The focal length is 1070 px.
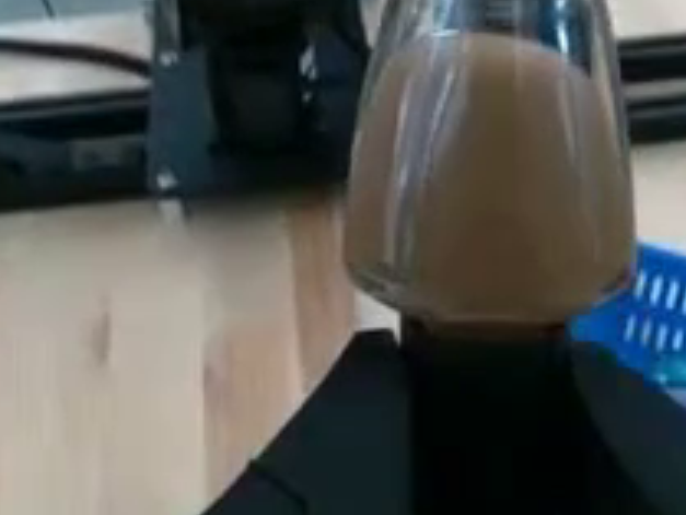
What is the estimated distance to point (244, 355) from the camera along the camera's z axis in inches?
19.18

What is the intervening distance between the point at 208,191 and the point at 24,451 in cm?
15.4

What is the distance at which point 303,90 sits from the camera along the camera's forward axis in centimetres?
53.8

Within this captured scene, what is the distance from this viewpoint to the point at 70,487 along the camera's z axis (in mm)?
445

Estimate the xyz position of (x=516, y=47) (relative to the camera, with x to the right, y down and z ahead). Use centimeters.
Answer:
(1.4, -1.7, 8.7)

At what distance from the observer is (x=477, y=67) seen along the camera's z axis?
0.086 metres

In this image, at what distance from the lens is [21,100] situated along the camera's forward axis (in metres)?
0.599

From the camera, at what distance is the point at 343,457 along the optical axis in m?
0.077

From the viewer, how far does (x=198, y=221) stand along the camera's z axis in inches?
21.63

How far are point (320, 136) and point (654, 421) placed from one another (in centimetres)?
47.5

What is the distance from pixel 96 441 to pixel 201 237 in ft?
0.405

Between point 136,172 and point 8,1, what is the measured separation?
1.771 meters

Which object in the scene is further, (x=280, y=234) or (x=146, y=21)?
(x=146, y=21)

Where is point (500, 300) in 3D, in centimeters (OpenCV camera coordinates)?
(1.3, 0.3, 8.8)

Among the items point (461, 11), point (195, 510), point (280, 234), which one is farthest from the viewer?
point (280, 234)

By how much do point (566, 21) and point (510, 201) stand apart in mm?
17

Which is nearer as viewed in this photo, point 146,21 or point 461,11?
point 461,11

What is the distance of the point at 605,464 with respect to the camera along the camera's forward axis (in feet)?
0.256

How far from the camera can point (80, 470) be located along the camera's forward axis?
0.451 m

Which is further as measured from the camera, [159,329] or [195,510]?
[159,329]

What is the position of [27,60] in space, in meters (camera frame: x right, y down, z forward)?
(-0.190, -0.120, 0.645)

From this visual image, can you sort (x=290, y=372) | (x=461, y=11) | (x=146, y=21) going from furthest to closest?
(x=146, y=21), (x=290, y=372), (x=461, y=11)

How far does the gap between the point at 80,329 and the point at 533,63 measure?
0.442 meters
